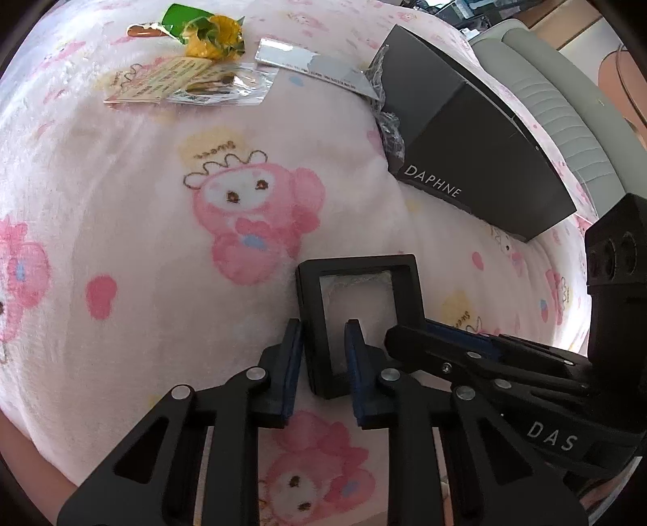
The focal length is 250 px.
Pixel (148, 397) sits 7.0 centimeters from the camera.
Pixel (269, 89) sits 16.7 centimeters from the camera.
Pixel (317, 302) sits 11.2 centimeters from the camera.
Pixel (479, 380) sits 7.2 centimeters from the camera.
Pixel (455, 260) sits 18.6 centimeters from the camera.
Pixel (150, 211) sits 9.5 centimeters from the camera.
